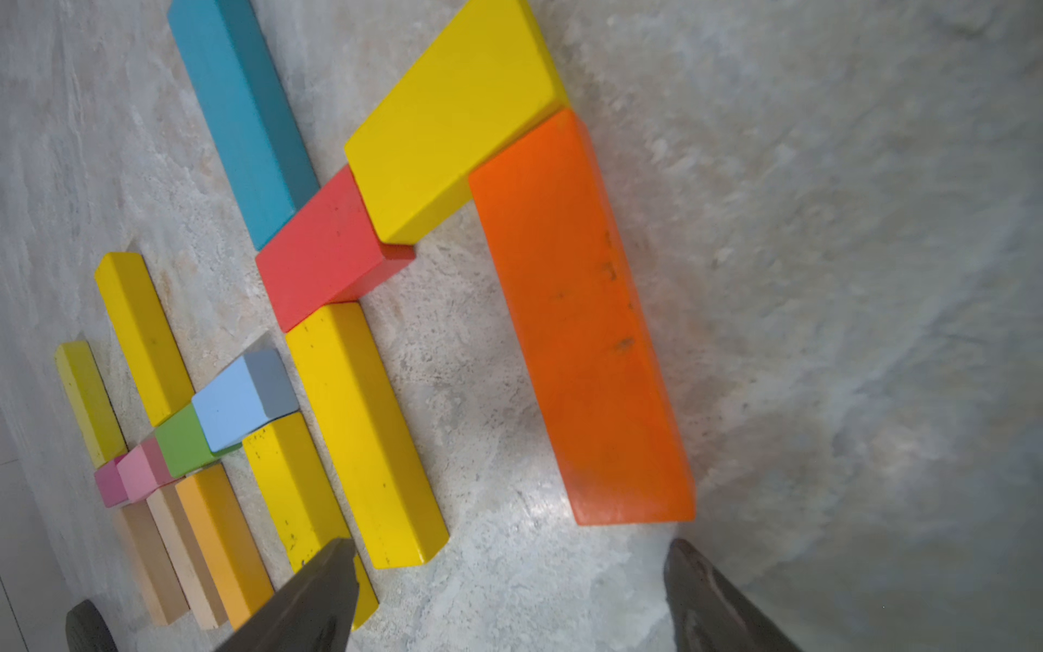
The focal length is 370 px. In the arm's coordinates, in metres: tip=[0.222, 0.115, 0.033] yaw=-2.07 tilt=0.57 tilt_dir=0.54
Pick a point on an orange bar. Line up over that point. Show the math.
Orange bar: pixel (581, 316)
Where the gripper would land: (544, 503)
Gap right in the image ≈ 0.015 m
Gap up in the image ≈ 0.058 m
Image right, in the arm's axes = (cos(yaw), sin(yaw)) = (cos(-2.07), sin(-2.07)) = (-0.479, -0.878)
Image up, in the arm's axes = (-sin(yaw), cos(yaw)) = (0.878, -0.479)
Move = gap right * image right + gap up * image up = 0.015 * (-0.479, -0.878) + 0.058 * (0.878, -0.479) = (0.044, -0.041) m
Goal = tip + move = (0.222, 0.115) + (0.044, -0.041) = (0.266, 0.074) m
Distance to move = sqrt(0.044^2 + (-0.041)^2) = 0.060 m
Already lined up (within 0.02 m)? 0.060 >= 0.02, so no
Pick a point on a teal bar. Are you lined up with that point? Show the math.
Teal bar: pixel (243, 113)
Where the gripper would land: (544, 503)
Gap right in the image ≈ -0.109 m
Gap up in the image ≈ 0.118 m
Image right, in the arm's axes = (cos(yaw), sin(yaw)) = (cos(-2.07), sin(-2.07)) = (-0.479, -0.878)
Image up, in the arm's axes = (-sin(yaw), cos(yaw)) = (0.878, -0.479)
Move = gap right * image right + gap up * image up = -0.109 * (-0.479, -0.878) + 0.118 * (0.878, -0.479) = (0.156, 0.039) m
Goal = tip + move = (0.222, 0.115) + (0.156, 0.039) = (0.378, 0.154) m
Distance to move = sqrt(0.156^2 + 0.039^2) = 0.161 m
Lined up (within 0.02 m)? 0.161 >= 0.02, so no
